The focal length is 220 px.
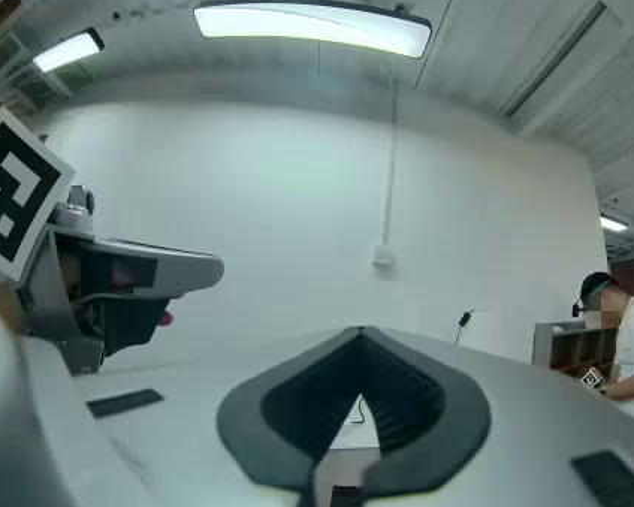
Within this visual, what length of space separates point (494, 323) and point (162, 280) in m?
0.969

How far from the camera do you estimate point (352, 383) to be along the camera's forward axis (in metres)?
0.106

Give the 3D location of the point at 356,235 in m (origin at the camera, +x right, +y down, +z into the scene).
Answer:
(0.199, -0.088, 1.130)

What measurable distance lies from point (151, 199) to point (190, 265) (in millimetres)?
1492

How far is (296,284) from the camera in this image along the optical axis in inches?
44.24

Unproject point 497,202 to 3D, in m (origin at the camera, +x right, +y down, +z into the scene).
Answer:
(1.095, -0.279, 1.085)

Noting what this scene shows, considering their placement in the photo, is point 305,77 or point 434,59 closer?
point 434,59

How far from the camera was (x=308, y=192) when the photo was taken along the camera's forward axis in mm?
1185

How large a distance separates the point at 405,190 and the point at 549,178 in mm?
1221

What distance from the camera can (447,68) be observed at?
99.7 centimetres

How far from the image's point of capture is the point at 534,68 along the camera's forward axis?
0.700 metres

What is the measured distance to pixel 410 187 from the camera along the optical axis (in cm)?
114.2

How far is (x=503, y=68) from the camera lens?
0.817 metres

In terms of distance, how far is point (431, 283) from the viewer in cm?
106.6

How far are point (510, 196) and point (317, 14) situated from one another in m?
1.516

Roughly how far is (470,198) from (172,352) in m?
1.871

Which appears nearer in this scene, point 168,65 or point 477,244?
point 477,244

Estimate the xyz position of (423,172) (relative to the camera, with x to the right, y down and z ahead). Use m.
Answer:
(0.614, -0.459, 1.148)

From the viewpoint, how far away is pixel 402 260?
43.07 inches

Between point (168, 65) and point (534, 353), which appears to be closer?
point (534, 353)

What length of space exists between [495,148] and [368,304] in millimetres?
1351
